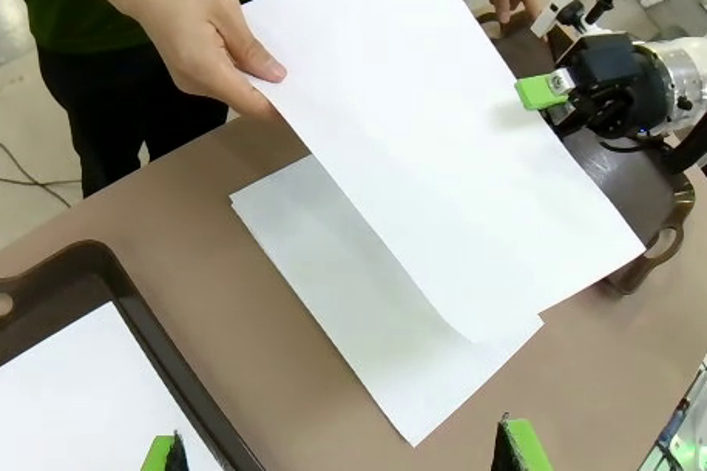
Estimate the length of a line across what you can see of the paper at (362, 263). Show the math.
Physical size ≈ 30.4 cm
Endpoints: (276, 173), (480, 387)
Size in the image = √((480 - 276)² + (387 - 173)²) = 296 px
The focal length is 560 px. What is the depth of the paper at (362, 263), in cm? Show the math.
Depth = focal length × physical size / size in the image = 560 × 30.4 / 296 = 57.5 cm
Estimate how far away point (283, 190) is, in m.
0.571
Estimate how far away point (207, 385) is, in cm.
48.5
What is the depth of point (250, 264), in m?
0.534
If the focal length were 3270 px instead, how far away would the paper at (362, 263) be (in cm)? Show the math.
Depth = focal length × physical size / size in the image = 3270 × 30.4 / 296 = 335.8 cm
